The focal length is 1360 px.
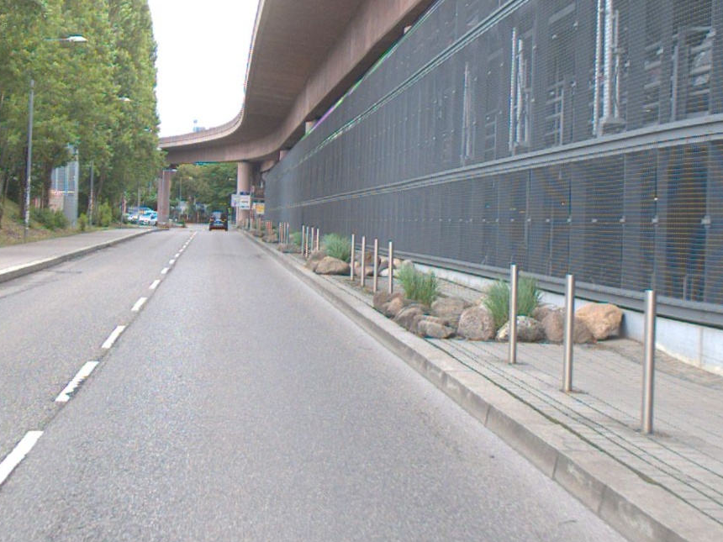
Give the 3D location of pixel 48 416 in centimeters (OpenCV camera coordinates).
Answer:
(-242, 107, 1041)

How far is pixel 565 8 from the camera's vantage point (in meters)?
19.6

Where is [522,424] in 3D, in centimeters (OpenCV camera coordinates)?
(110, 100, 943)

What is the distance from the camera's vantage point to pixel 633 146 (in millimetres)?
16371

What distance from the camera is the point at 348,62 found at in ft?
206

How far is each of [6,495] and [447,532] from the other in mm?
2484

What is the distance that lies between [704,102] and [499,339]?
3467 millimetres

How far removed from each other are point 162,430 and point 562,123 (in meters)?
11.4

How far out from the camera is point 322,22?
6332cm

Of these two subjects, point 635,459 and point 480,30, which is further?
point 480,30

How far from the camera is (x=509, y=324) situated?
1564cm

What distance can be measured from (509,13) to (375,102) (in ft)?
69.5

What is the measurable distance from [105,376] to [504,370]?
3766 mm

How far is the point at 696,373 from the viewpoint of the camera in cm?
1368

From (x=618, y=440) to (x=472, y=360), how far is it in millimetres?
4444

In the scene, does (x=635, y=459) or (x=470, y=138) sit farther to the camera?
(x=470, y=138)

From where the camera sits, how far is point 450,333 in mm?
15393

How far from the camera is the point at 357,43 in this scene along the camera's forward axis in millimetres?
58094

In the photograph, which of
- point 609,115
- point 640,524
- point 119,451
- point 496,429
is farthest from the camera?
point 609,115

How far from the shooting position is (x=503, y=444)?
9.45 metres

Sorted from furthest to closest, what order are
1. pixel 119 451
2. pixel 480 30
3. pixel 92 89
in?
1. pixel 92 89
2. pixel 480 30
3. pixel 119 451

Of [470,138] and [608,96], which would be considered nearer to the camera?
[608,96]

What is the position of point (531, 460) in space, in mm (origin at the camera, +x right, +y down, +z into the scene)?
(1083, 1153, 8801)
